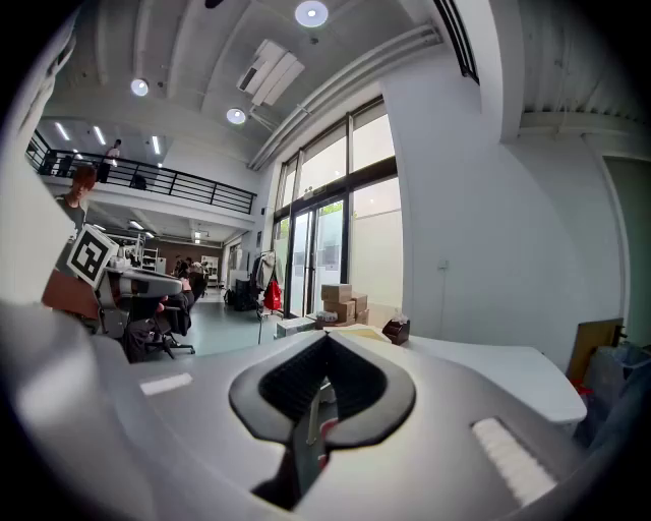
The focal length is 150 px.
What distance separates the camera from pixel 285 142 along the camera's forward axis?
3704 mm

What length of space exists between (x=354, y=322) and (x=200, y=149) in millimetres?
6179

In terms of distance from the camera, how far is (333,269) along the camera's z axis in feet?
8.17

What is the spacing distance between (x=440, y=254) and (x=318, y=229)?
6.912ft

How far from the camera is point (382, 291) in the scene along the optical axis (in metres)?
1.85

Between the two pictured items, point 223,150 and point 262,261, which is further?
point 223,150

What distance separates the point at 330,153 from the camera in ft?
9.70

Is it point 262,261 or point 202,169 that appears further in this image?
point 202,169

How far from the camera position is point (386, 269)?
6.125ft

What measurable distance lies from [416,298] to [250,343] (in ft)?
7.25

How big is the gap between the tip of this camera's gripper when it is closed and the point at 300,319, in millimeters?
1482

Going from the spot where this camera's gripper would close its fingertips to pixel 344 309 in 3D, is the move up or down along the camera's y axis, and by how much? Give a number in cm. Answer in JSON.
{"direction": "down", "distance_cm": 46.9}

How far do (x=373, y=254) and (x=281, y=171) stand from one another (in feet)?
13.32

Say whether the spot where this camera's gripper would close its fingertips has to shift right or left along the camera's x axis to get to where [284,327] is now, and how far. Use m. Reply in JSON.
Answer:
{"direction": "left", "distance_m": 0.354}

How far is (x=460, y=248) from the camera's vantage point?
1083 millimetres

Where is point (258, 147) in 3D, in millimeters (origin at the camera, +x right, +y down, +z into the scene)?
(-2563, -4031, 4723)

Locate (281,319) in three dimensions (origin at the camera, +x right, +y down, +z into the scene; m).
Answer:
(-1.036, 1.429, 3.189)

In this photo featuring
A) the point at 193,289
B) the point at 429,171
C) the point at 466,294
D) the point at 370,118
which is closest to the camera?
the point at 466,294

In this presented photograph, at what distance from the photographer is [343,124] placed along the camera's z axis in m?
2.80

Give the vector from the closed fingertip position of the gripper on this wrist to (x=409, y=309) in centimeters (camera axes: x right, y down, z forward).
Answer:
(79.7, 47.7, 122.3)

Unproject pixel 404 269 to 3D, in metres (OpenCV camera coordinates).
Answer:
(0.762, 0.140, 1.422)

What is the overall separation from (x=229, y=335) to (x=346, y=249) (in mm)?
2276

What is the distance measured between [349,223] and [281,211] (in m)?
2.31

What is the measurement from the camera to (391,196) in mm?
1927

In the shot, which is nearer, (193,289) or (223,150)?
(193,289)

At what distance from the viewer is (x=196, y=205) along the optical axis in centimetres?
343.0

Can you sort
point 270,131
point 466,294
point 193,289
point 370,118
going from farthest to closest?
point 270,131 → point 370,118 → point 193,289 → point 466,294
